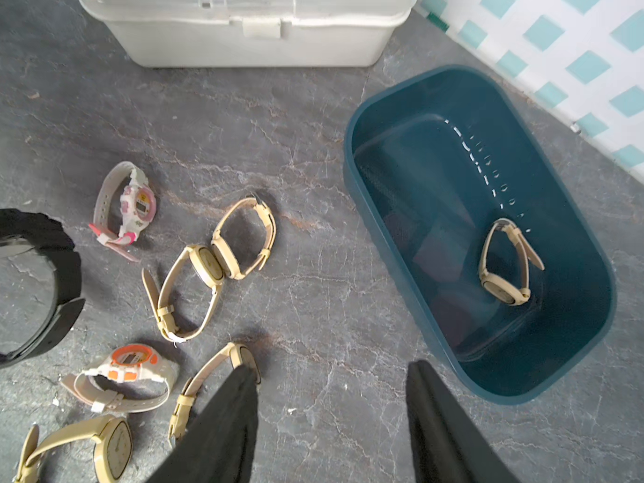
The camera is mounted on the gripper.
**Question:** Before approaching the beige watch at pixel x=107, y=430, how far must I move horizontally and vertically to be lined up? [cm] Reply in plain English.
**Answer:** The gripper is lined up with the beige watch at pixel x=107, y=430 once it moves 15.2 cm left and 13.2 cm down.

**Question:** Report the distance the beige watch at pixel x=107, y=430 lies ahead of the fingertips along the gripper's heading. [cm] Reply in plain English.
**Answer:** Counting only the direction the gripper points, the beige watch at pixel x=107, y=430 is ahead of the jaw tips by 6.5 cm.

